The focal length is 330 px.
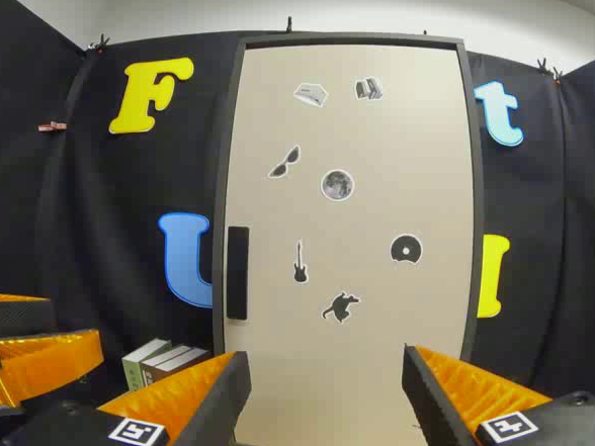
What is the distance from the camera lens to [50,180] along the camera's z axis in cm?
88.6

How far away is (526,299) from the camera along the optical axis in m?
0.796

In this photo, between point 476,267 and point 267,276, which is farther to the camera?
point 267,276

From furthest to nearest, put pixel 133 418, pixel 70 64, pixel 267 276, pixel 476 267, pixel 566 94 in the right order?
pixel 70 64
pixel 566 94
pixel 267 276
pixel 476 267
pixel 133 418

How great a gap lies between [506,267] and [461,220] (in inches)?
23.90

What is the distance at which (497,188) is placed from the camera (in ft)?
2.702

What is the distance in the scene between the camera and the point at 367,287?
0.415 meters

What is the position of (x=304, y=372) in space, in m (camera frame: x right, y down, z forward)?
(0.006, 0.244, 0.422)

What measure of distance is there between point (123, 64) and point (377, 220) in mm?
1132

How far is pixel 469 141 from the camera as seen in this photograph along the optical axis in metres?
0.390

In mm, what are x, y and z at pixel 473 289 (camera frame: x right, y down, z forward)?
(227, 103, 373)

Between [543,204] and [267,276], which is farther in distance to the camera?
[543,204]

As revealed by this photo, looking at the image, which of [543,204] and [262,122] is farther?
[543,204]

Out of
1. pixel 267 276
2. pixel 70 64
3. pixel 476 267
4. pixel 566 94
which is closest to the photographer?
pixel 476 267

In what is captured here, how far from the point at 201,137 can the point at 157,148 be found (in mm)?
154

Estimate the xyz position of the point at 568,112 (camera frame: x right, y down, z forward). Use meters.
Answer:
(0.904, -0.408, 0.750)

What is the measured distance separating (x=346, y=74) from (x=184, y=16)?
42.85 inches

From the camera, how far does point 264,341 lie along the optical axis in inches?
17.09

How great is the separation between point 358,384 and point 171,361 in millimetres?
395

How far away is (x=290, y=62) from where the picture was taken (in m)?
0.458

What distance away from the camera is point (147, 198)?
3.050 ft

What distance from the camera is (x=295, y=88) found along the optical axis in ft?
1.482

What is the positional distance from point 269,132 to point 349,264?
0.787ft
